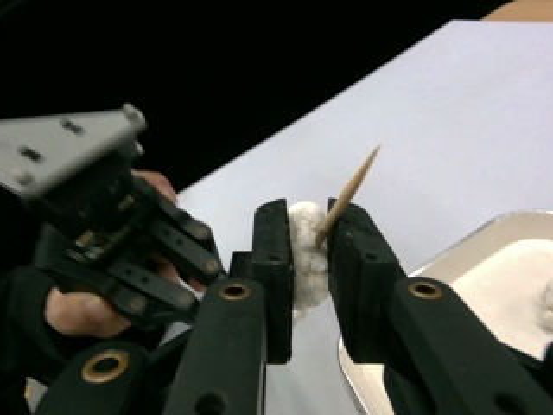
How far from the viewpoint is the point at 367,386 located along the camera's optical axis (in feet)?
0.663

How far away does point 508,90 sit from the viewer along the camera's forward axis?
1.131ft

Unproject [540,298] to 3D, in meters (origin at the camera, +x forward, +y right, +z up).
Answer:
(0.194, 0.137, -0.047)

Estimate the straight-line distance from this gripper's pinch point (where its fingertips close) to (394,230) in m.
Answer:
0.187

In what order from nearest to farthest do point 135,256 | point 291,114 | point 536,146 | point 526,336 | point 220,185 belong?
1. point 526,336
2. point 135,256
3. point 536,146
4. point 220,185
5. point 291,114

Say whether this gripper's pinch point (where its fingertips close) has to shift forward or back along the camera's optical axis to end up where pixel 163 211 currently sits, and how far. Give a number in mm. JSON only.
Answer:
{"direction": "forward", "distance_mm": 103}

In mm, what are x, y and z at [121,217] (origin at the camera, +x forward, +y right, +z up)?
(212, -88, -5)

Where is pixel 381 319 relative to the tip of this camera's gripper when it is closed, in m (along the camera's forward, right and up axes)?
(-0.037, 0.012, -0.016)

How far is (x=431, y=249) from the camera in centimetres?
25.3

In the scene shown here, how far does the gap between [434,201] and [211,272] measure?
7.19 inches

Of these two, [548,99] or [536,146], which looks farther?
[548,99]

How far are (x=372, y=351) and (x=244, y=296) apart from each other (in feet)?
0.104

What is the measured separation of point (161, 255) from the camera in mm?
211

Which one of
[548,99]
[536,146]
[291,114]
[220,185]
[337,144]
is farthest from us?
[291,114]

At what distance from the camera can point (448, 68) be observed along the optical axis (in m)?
0.433

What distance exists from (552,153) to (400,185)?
10.8cm

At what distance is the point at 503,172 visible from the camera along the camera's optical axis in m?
0.273

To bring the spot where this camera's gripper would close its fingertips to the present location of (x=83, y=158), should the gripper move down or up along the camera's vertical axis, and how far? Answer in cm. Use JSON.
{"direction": "up", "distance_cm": 3.0}

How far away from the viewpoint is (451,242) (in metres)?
0.249

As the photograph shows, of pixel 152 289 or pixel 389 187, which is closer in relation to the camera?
pixel 152 289

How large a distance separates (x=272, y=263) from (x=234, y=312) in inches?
0.59

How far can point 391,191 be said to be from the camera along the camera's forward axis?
31.8 centimetres

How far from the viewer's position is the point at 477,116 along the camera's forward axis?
1.109ft

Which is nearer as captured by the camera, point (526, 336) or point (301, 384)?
point (526, 336)

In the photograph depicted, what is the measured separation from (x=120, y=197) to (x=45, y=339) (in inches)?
5.85

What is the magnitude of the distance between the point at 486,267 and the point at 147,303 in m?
0.193

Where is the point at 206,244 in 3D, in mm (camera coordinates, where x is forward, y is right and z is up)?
(207, -39, -20)
